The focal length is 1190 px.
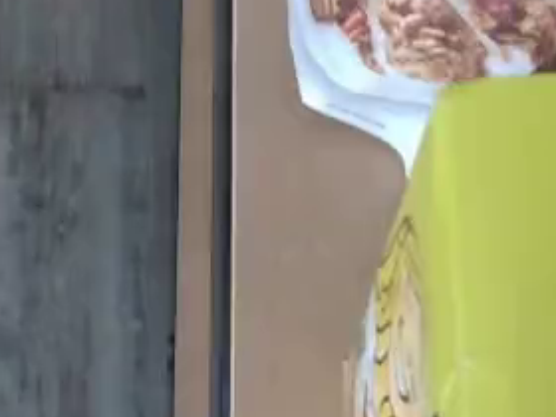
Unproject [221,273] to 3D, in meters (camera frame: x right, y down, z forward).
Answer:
(-0.015, 0.017, 0.322)

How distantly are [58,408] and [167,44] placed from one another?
13.93 inches

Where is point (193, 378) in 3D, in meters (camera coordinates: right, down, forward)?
(-0.067, 0.134, 0.944)

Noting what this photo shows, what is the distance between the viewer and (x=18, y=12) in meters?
1.12

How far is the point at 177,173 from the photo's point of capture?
1081mm

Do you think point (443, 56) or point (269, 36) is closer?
point (443, 56)

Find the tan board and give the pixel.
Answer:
(280,275)

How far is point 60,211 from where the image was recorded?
1057 mm

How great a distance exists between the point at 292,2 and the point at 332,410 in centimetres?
10.5

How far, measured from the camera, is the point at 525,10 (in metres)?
0.24

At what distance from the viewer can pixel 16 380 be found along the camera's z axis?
99.8cm

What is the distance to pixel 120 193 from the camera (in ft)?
3.51

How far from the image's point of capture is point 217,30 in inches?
14.13

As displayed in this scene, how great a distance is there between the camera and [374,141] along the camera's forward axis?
31.4 cm

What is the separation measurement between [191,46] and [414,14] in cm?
80.8

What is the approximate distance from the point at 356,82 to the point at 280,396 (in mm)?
78

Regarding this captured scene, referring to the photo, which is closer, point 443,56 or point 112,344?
point 443,56

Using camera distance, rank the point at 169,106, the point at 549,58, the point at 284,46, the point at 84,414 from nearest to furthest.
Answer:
the point at 549,58, the point at 284,46, the point at 84,414, the point at 169,106
